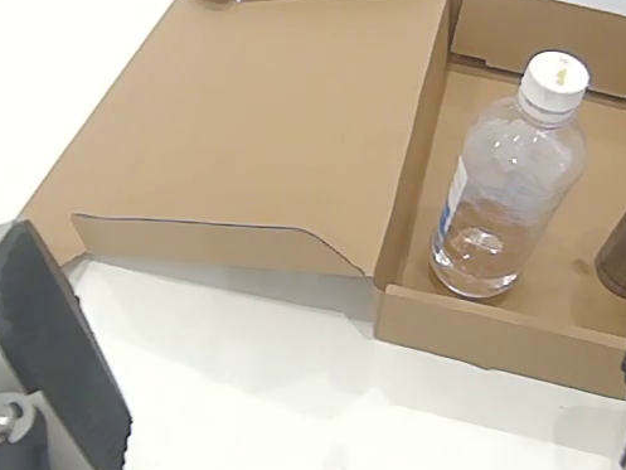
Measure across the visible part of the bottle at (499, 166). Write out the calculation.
Physical size ≈ 6.1 cm
Edge pixels: (463, 144), (559, 202)
Size in the image = √((559 - 463)² + (202 - 144)²) = 112 px
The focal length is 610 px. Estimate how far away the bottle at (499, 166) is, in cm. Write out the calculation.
Depth = focal length · physical size / size in the image = 610 · 6.1 / 112 = 33.2 cm
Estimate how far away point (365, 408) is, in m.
0.38
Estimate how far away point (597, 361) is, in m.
0.36
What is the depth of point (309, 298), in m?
0.42
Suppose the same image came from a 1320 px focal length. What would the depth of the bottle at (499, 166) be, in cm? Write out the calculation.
Depth = focal length · physical size / size in the image = 1320 · 6.1 / 112 = 71.9 cm
